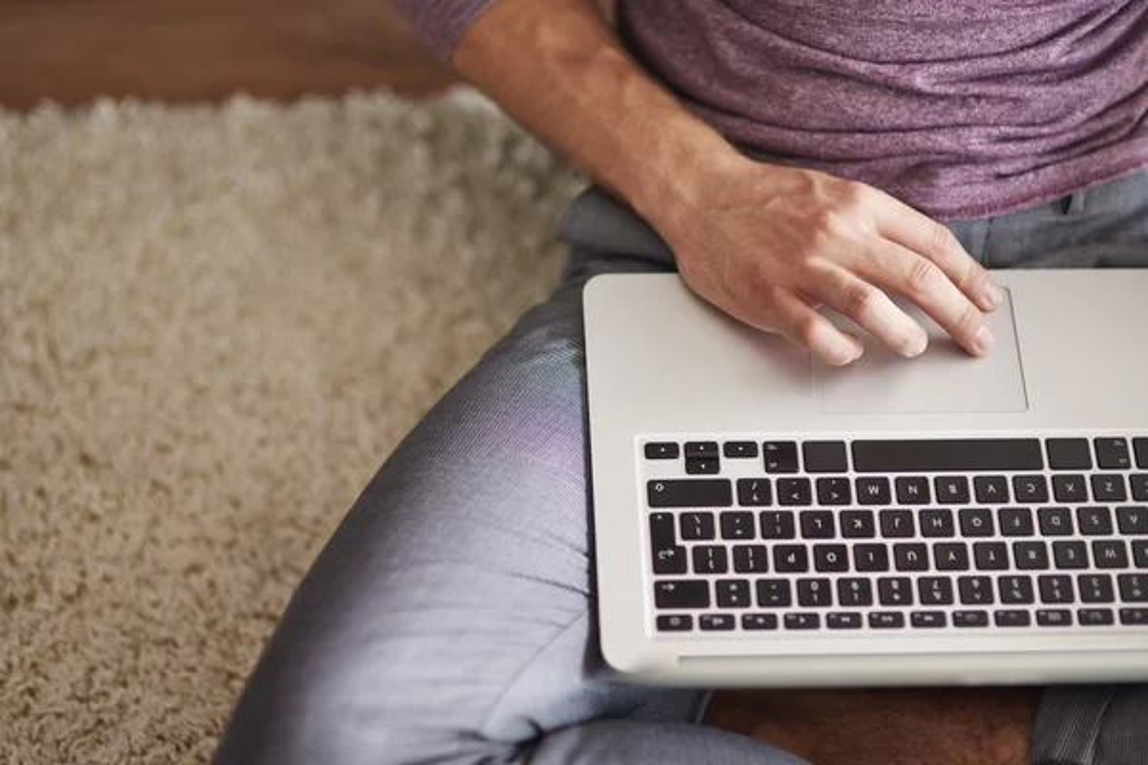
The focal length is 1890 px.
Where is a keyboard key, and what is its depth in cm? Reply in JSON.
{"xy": [948, 456], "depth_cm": 92.7}
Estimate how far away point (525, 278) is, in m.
1.314
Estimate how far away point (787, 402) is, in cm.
94.0
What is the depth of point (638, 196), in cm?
102.8
